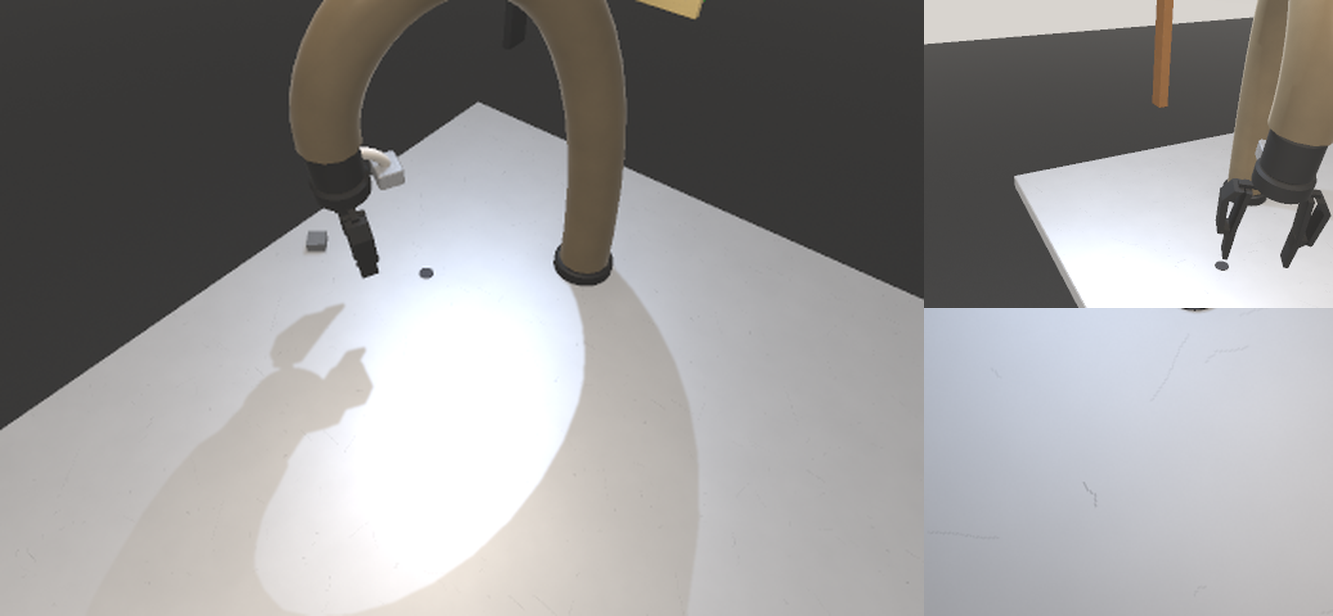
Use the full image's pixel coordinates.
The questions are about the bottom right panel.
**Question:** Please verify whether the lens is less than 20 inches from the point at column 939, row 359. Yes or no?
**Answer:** yes

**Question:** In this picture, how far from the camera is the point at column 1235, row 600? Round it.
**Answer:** 9 inches

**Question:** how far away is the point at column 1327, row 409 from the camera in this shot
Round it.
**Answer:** 8 inches

